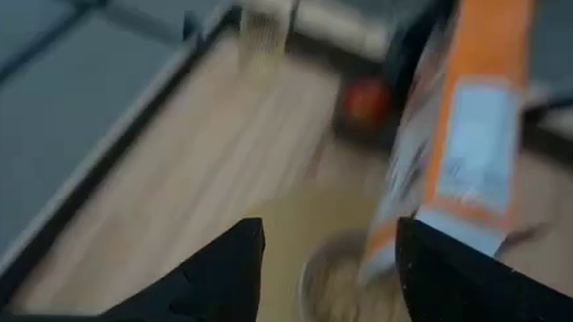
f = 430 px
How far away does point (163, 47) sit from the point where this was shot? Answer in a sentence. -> Relative to the camera, point (163, 47) sits at a depth of 207.2 cm.
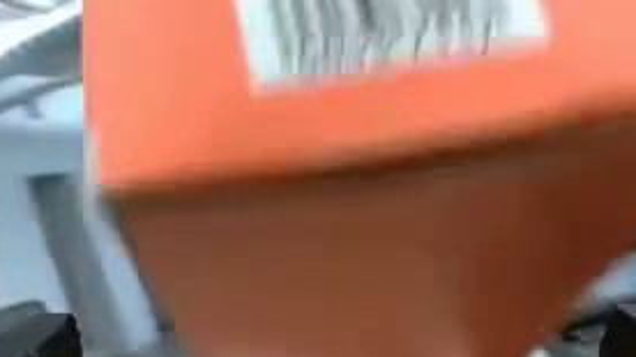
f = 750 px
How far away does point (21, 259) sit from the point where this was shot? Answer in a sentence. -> Relative to the camera, point (21, 259) sits at a depth of 489.4 cm.
